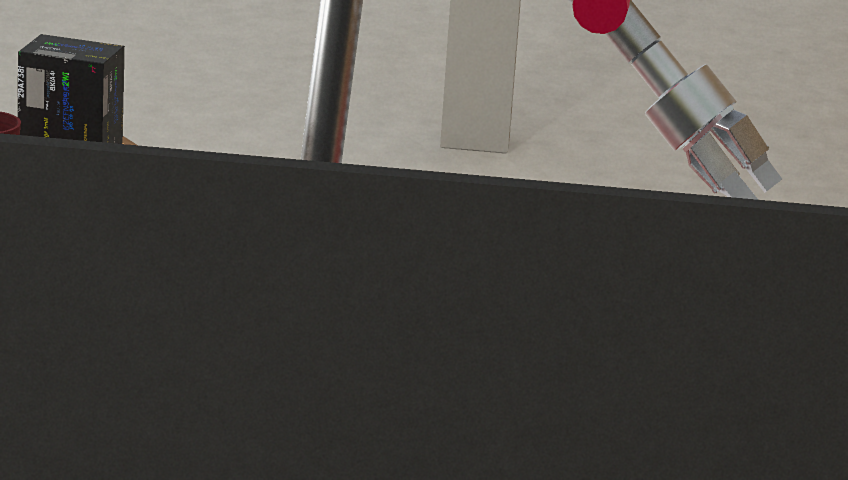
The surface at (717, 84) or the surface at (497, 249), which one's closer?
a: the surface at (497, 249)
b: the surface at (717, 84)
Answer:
a: the surface at (497, 249)
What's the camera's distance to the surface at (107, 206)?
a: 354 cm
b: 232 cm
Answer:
b: 232 cm
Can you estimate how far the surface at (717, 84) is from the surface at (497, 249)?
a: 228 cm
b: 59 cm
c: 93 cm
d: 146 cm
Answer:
b: 59 cm
